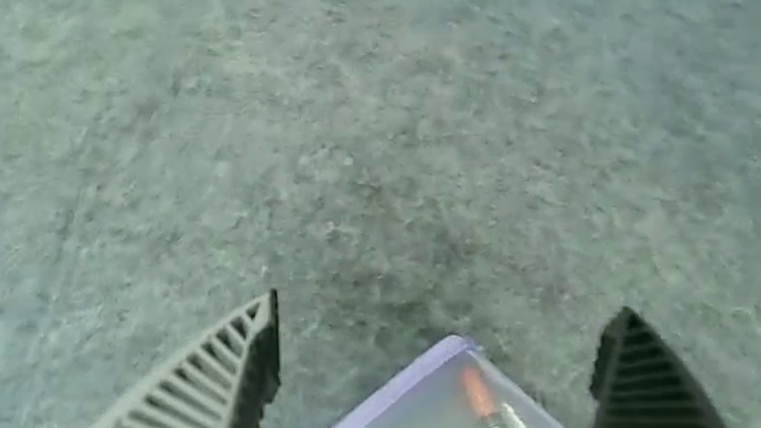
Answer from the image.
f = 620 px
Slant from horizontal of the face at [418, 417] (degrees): 1
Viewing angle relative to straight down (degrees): 25
